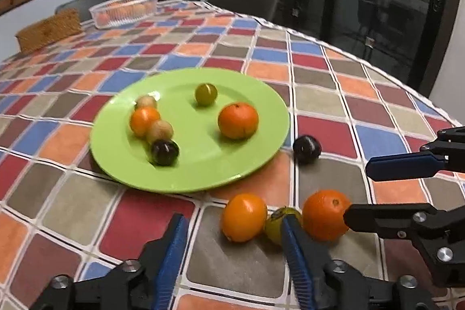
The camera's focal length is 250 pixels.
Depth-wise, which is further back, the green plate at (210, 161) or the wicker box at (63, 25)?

The wicker box, it's more distant.

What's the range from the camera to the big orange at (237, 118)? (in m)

Roughly 0.234 m from the viewpoint.

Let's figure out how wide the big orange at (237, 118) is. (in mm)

roughly 40 mm

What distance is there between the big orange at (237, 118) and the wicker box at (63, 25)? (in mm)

847 mm or so.

